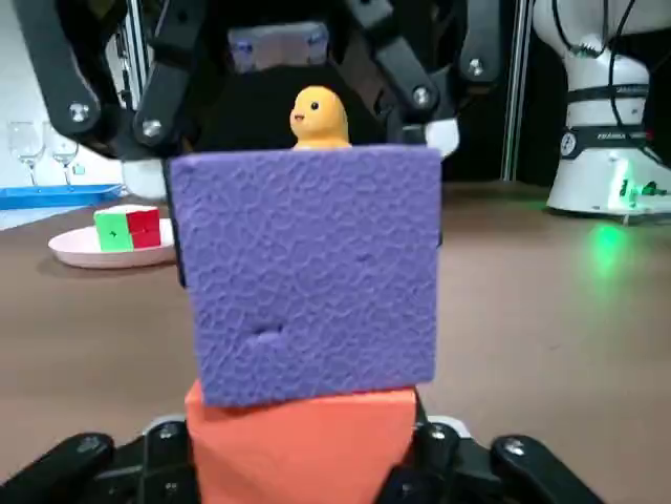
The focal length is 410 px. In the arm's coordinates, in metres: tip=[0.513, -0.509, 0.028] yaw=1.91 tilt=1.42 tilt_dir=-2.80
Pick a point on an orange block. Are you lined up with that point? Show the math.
Orange block: pixel (325, 450)
Going straight down, the gripper lands at: (315, 389)
Gap right in the image ≈ 0.007 m
Gap up in the image ≈ -0.055 m
Image right, in the arm's axes = (cos(yaw), sin(yaw)) = (cos(1.91), sin(1.91)) = (-0.333, 0.943)
Image up, in the arm's axes = (-sin(yaw), cos(yaw)) = (-0.943, -0.333)
Move = gap right × image right + gap up × image up = 0.007 × (-0.333, 0.943) + (-0.055) × (-0.943, -0.333) = (0.050, 0.025) m
Target = tip + move = (0.513, -0.509) + (0.050, 0.025) = (0.563, -0.484) m
Length of the move = √(0.050² + 0.025²) = 0.056 m
Lined up (within 0.02 m)? 0.056 ≥ 0.02, so no
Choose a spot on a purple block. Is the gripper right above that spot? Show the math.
Purple block: pixel (308, 247)
Going straight down, the gripper lands at: (315, 389)
Gap right in the image ≈ 0.005 m
Gap up in the image ≈ -0.055 m (measured in the arm's xy plane; from this camera angle, the point appears above the landing spot)
Image right, in the arm's axes = (cos(yaw), sin(yaw)) = (cos(1.91), sin(1.91)) = (-0.333, 0.943)
Image up, in the arm's axes = (-sin(yaw), cos(yaw)) = (-0.943, -0.333)
Move = gap right × image right + gap up × image up = 0.005 × (-0.333, 0.943) + (-0.055) × (-0.943, -0.333) = (0.050, 0.023) m
Target = tip + move = (0.513, -0.509) + (0.050, 0.023) = (0.563, -0.486) m
Length of the move = √(0.050² + 0.023²) = 0.055 m
Lined up (within 0.02 m)? 0.055 ≥ 0.02, so no
